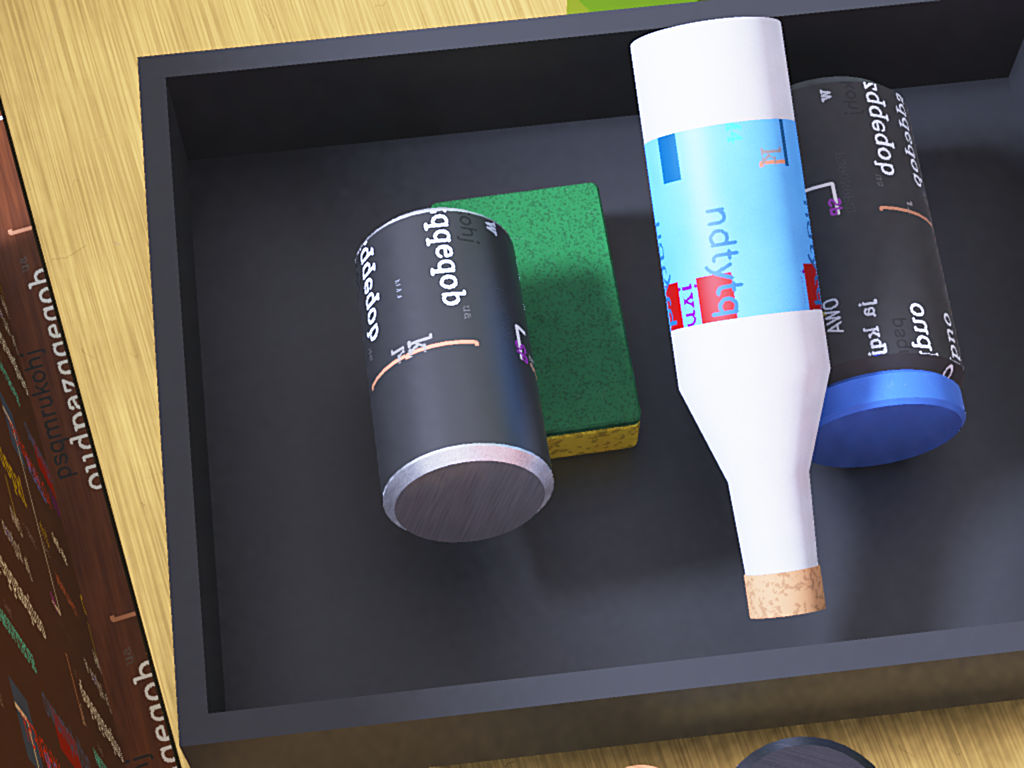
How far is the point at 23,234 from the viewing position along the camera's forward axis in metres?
2.028

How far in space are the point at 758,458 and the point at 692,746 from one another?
12.8cm

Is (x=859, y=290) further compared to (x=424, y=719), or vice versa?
(x=859, y=290)

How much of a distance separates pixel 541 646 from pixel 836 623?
4.82 inches

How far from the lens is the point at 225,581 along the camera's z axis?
94.2cm

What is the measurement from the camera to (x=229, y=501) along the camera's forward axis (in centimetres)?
95.6

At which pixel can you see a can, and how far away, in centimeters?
(451,377), 85.7 centimeters

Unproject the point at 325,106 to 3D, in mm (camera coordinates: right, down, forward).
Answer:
(-82, -122, 992)

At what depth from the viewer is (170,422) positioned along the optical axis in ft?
2.928

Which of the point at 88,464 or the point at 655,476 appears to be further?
the point at 88,464

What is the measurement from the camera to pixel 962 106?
103.4cm

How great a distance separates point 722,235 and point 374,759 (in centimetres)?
24.6

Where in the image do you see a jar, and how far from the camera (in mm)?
(875,278), 914 mm

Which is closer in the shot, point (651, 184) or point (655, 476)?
point (651, 184)

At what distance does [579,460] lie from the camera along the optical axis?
96.4 centimetres

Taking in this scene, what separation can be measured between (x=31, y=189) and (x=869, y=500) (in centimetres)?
39.7

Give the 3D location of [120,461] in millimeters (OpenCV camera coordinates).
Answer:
(-167, 33, 966)

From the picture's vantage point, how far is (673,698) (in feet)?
2.823

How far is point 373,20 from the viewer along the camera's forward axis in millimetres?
1055
